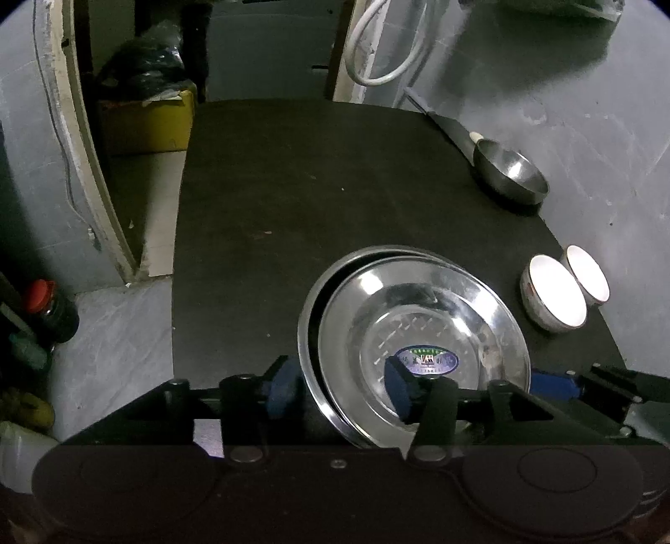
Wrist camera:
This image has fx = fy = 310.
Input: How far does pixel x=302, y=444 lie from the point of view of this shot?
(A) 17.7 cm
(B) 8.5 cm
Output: A
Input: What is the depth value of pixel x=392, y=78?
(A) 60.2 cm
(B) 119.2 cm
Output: A
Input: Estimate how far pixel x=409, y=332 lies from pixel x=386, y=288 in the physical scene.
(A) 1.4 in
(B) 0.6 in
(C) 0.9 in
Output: A
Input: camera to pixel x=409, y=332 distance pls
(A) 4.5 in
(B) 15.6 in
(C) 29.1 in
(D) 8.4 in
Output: D
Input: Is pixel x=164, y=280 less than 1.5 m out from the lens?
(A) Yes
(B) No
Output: A
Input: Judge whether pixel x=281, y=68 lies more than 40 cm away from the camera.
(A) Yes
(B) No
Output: A
